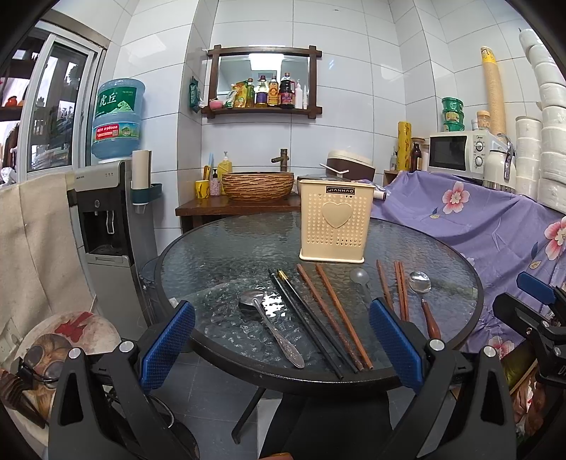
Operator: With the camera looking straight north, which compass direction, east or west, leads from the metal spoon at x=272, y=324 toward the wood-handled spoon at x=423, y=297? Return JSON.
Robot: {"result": "east"}
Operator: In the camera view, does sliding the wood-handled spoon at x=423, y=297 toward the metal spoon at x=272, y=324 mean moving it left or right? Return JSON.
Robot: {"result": "left"}
